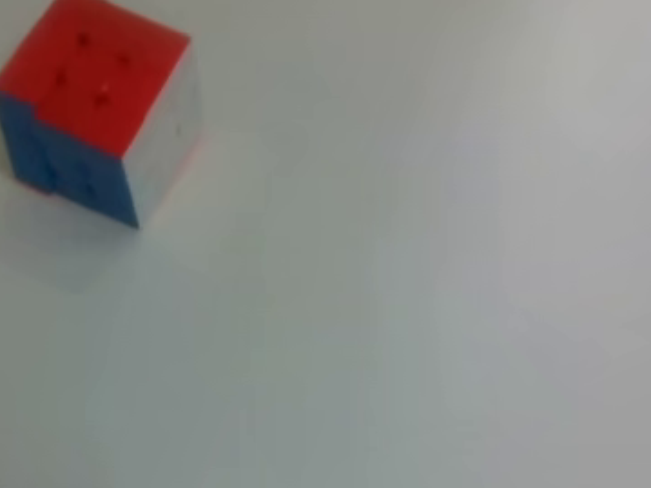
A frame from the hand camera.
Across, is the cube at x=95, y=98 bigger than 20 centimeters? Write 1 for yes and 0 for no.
0
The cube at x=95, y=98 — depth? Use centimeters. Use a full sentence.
The distance between the lens and the cube at x=95, y=98 is 38.5 centimeters.
